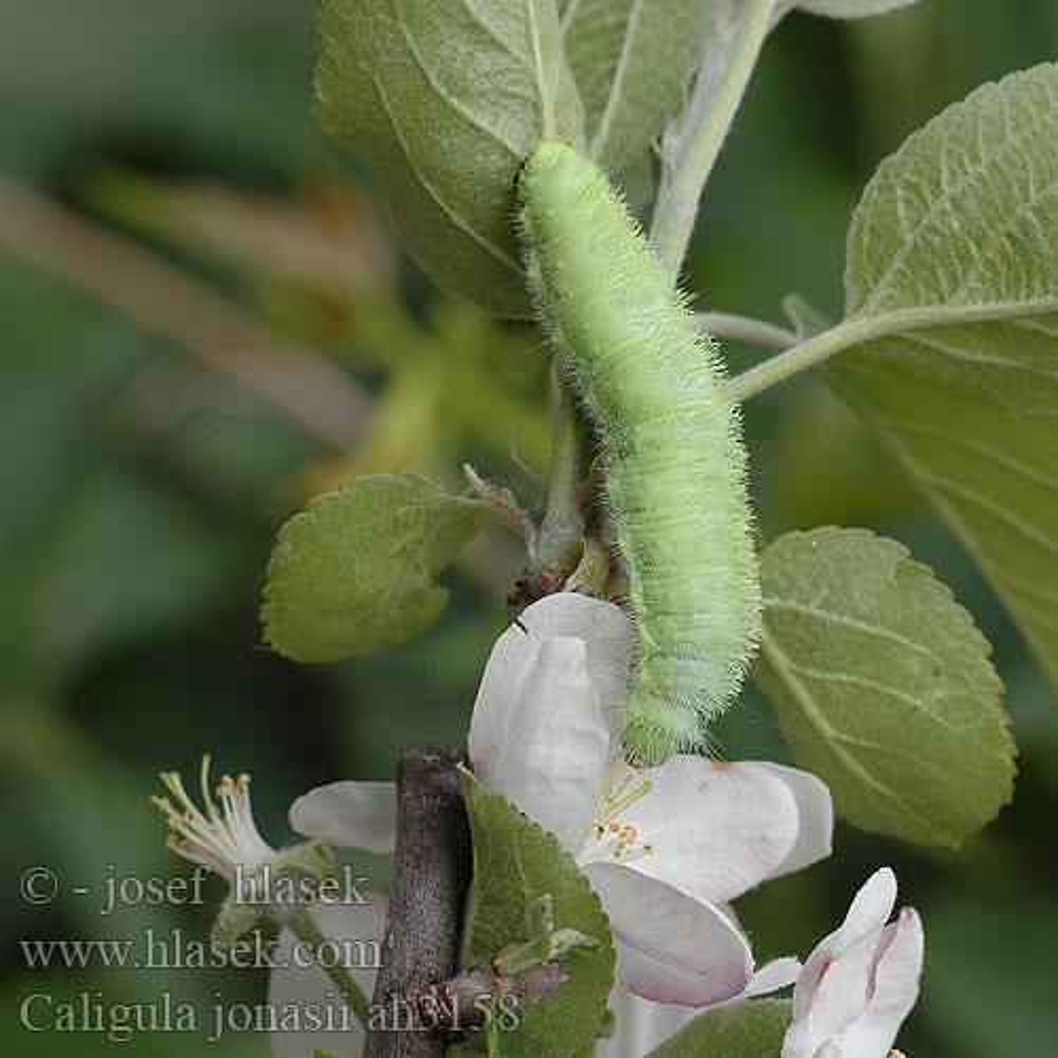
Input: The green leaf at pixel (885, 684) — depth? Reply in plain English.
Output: The green leaf at pixel (885, 684) sits about 9.3 inches away.
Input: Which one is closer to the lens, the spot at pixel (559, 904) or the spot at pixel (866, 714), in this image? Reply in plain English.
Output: the spot at pixel (559, 904)
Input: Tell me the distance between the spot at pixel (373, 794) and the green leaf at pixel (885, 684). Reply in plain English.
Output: 2.1 inches or so.
